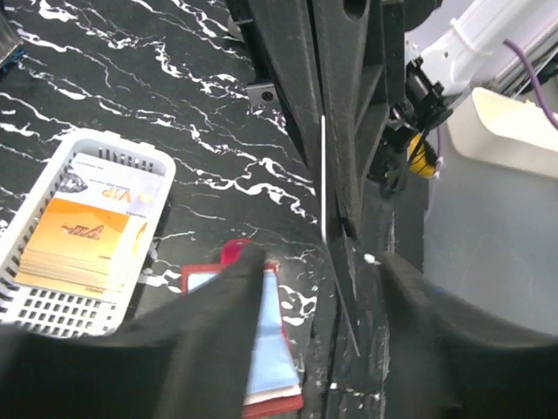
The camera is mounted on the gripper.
1. Which way is the white basket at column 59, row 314 from the fingertips, left or right, and how far? Report lengths in mm.
234mm to the left
2. Quick one: depth of the white basket? Report lengths in mm.
~330mm
